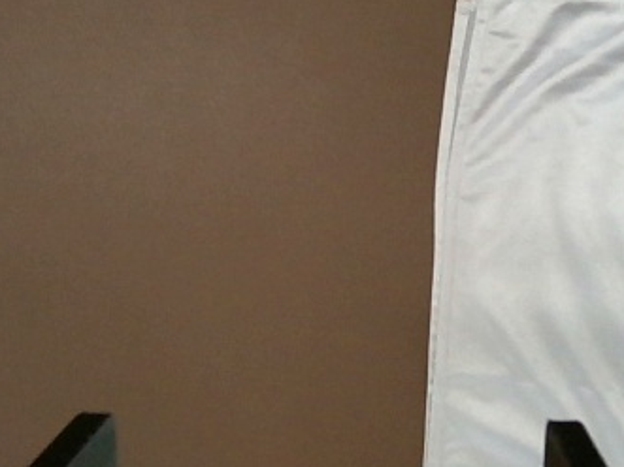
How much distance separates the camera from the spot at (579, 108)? 60.1 centimeters
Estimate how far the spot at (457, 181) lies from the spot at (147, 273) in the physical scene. 28.0 centimeters
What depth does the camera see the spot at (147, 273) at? 65.4 centimeters
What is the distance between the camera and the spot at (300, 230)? 63.8 centimeters
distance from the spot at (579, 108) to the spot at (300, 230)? 26.2 centimeters
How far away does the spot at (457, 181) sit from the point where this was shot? 61.9 centimeters
